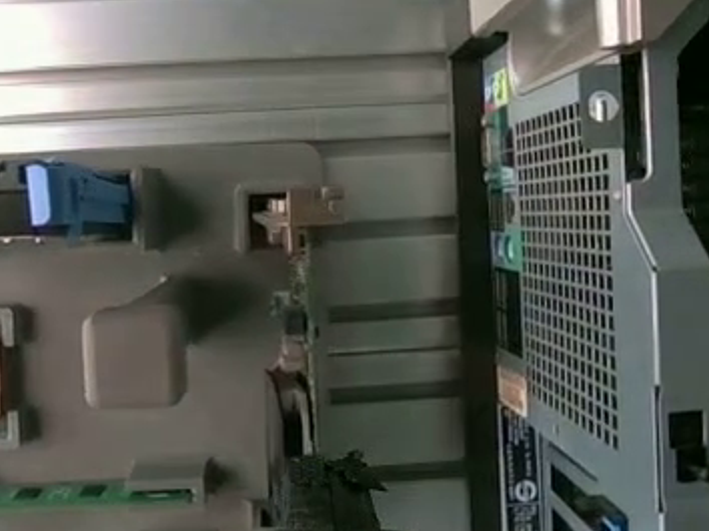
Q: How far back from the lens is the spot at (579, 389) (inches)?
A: 10.8 inches
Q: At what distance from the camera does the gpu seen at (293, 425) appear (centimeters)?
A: 29.7 centimeters
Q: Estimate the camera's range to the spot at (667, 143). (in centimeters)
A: 23.2 centimeters
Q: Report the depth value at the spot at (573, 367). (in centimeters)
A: 28.0 centimeters
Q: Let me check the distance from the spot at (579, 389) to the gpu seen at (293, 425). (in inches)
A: 4.1 inches
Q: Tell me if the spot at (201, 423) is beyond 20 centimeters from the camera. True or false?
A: true
